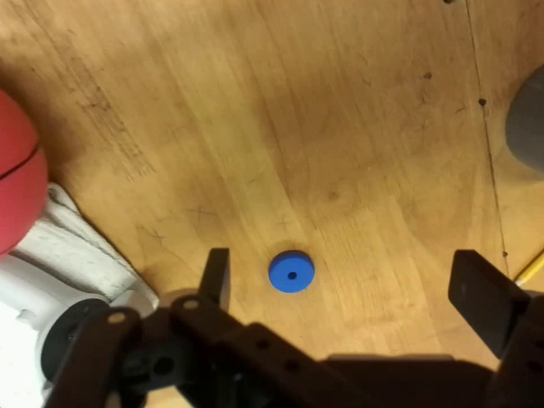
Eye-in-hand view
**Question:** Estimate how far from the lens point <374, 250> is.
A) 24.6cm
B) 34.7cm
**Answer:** B

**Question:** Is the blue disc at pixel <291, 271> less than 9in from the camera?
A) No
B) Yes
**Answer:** A

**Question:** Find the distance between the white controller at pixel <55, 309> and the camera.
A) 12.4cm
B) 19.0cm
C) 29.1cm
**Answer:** C

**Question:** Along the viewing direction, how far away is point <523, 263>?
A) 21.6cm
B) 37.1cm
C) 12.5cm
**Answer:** B

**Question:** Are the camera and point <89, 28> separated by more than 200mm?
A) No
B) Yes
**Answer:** B

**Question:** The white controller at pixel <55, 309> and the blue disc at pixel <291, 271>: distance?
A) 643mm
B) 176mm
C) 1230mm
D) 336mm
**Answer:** B

